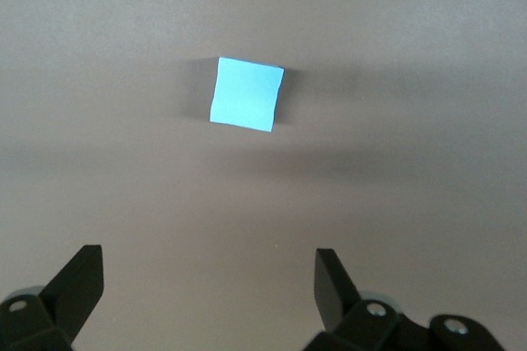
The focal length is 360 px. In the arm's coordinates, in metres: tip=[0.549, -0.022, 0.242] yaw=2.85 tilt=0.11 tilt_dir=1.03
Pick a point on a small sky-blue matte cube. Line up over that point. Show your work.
Small sky-blue matte cube: pixel (246, 88)
Spot straight below the gripper: (228, 145)
Offset right in the picture ~ 0.020 m
Offset up in the picture ~ 0.066 m
Picture right, in the arm's axes = (cos(yaw), sin(yaw)) = (cos(2.85), sin(2.85)) = (-0.958, 0.287)
Picture up, in the arm's axes = (-sin(yaw), cos(yaw)) = (-0.287, -0.958)
Move = offset right * picture right + offset up * picture up = 0.020 * (-0.958, 0.287) + 0.066 * (-0.287, -0.958) = (-0.038, -0.057) m
Goal = tip + move = (0.549, -0.022) + (-0.038, -0.057) = (0.511, -0.079) m
Distance to move = sqrt((-0.038)**2 + (-0.057)**2) = 0.069 m
Already lined up (within 0.02 m)? 0.069 >= 0.02, so no
